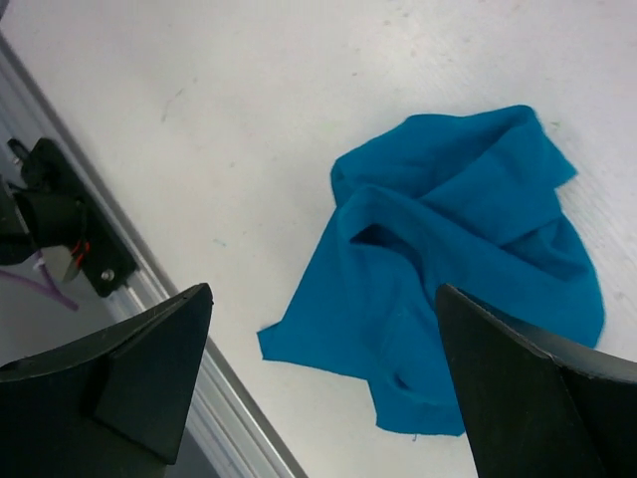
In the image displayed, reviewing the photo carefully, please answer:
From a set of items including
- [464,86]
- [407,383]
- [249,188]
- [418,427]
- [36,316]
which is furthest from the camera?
[36,316]

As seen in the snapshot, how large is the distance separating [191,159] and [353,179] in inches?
8.29

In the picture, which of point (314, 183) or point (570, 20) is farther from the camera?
point (314, 183)

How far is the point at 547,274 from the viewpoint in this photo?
22.1cm

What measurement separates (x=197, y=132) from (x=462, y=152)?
0.27 meters

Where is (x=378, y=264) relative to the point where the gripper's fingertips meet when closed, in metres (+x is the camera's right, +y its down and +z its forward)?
(0.037, -0.005, 0.122)

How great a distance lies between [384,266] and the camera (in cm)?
26.9

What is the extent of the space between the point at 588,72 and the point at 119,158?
44.8 centimetres

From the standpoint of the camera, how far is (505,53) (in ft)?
0.93

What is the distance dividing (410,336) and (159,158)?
32.0 centimetres

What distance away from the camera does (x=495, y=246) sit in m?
0.23

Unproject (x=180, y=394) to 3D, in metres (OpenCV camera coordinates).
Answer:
(-0.044, 0.046, 0.118)

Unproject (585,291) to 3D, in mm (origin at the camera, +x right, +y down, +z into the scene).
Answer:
(154, 27, 230)

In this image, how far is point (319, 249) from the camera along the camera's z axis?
13.92 inches

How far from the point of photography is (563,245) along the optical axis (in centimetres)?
23.1

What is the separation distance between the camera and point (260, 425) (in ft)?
1.36

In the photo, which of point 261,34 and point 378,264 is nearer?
point 378,264

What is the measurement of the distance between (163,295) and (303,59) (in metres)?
0.29

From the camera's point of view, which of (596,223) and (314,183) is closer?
(596,223)

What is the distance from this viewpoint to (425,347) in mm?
255

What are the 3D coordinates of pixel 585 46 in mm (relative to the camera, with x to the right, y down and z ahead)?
(178, -136, 265)

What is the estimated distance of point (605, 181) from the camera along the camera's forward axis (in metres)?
0.27

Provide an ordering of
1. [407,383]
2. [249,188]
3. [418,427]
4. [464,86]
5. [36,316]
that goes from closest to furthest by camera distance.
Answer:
[407,383] → [464,86] → [418,427] → [249,188] → [36,316]

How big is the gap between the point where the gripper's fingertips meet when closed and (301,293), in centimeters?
22.0

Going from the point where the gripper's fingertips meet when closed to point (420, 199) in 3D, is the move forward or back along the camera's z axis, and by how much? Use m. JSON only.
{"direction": "forward", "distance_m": 0.102}

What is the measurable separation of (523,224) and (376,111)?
0.15 m

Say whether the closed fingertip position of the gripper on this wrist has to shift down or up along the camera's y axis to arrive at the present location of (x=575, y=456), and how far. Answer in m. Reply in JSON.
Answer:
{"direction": "down", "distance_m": 0.019}
